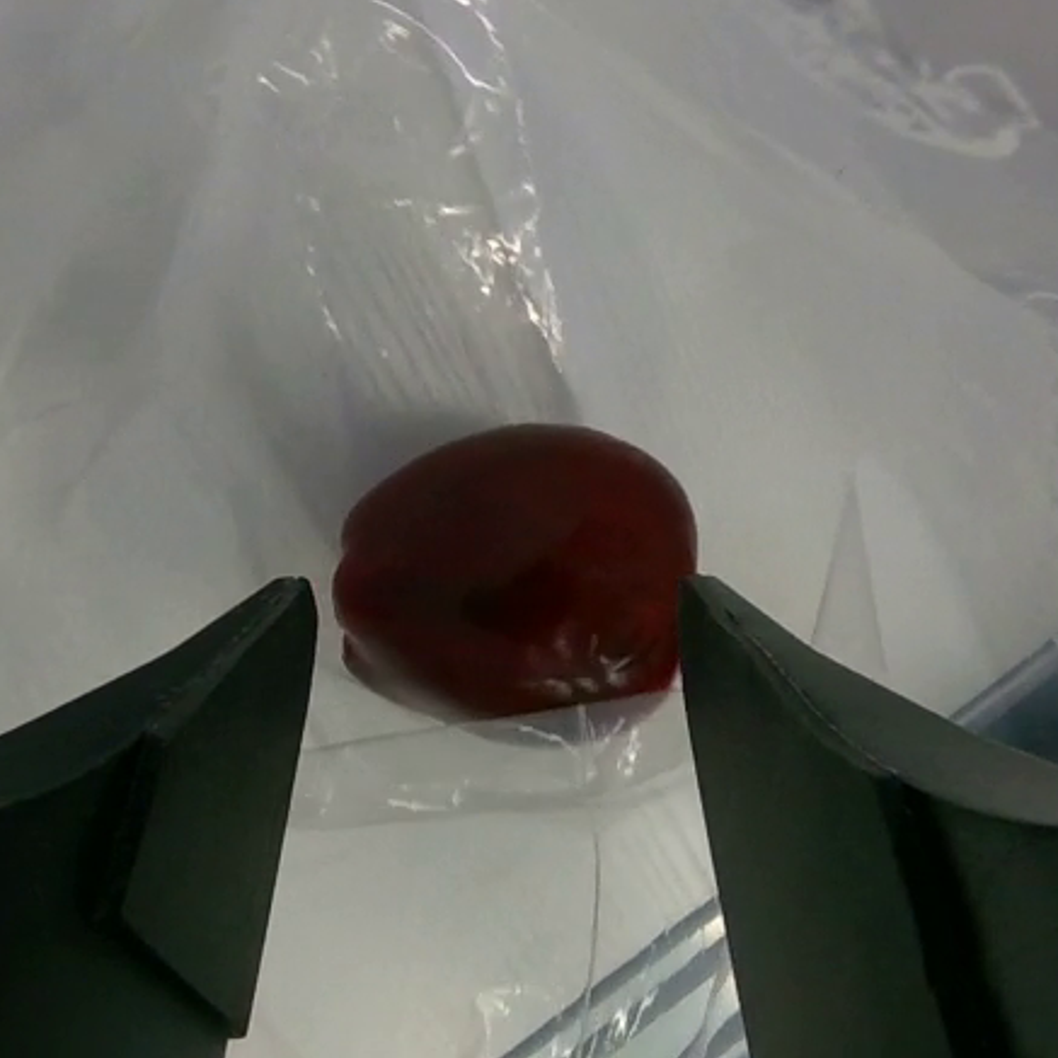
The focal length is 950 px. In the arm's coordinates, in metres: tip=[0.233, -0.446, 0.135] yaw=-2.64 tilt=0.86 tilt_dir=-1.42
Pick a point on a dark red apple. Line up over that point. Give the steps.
Dark red apple: at (509, 575)
Where the gripper would land: (382, 542)
Gap right in the image ≈ 0.024 m
Gap up in the image ≈ -0.006 m
Image right, in the arm's axes = (cos(yaw), sin(yaw)) = (cos(-2.64), sin(-2.64)) = (-0.877, -0.481)
Image up, in the arm's axes = (-sin(yaw), cos(yaw)) = (0.481, -0.877)
Move = gap right * image right + gap up * image up = 0.024 * (-0.877, -0.481) + (-0.006) * (0.481, -0.877) = (-0.024, -0.006) m
Target = tip + move = (0.233, -0.446) + (-0.024, -0.006) = (0.209, -0.452) m
Length of the move = sqrt((-0.024)^2 + (-0.006)^2) = 0.025 m
Lined up before the move (within 0.02 m)? 0.025 >= 0.02, so no
